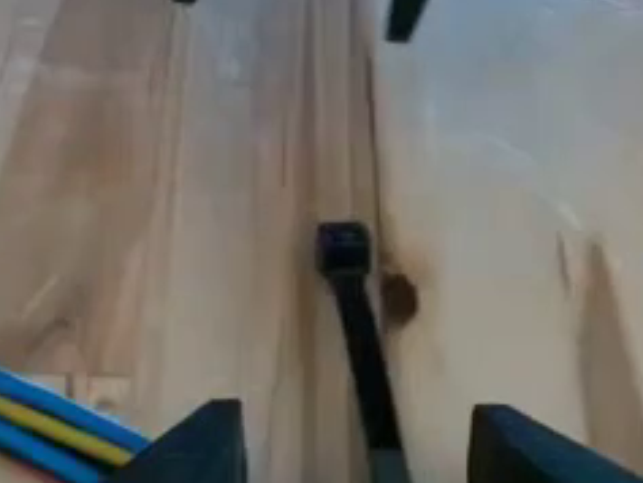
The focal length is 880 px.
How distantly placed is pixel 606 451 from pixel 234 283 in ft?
0.187

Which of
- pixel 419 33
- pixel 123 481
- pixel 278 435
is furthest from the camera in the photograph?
pixel 419 33

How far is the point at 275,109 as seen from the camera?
0.149 metres

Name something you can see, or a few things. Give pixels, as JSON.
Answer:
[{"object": "cables", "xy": [85, 462]}, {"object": "zip tie", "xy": [359, 351]}]

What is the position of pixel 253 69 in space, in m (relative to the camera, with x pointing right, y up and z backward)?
(-0.012, 0.030, -0.154)

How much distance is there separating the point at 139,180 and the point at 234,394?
0.132 ft

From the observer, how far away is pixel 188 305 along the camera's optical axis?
0.418 feet

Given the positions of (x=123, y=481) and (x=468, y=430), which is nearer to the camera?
(x=123, y=481)

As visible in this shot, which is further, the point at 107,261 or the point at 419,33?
the point at 419,33

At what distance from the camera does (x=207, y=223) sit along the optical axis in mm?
136

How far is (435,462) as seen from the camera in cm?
11.6

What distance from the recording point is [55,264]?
130mm

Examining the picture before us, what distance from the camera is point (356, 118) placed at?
15.0 centimetres

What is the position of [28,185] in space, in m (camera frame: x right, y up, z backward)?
(-0.046, 0.009, -0.137)

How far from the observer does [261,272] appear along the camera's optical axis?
13.2cm

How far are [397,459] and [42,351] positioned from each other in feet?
0.170

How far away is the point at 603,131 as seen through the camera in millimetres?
152

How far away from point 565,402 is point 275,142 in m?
0.061
